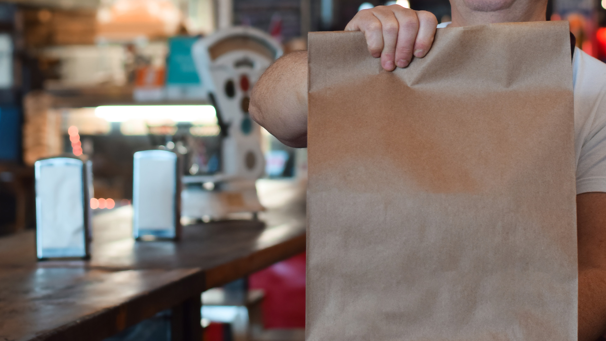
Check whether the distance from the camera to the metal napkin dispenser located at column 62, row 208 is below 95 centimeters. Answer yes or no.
no
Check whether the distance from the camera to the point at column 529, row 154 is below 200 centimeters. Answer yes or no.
yes
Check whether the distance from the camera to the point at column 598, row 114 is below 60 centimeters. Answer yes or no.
no
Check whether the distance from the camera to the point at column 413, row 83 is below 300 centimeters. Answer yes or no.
yes
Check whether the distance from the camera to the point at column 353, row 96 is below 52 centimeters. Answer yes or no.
no
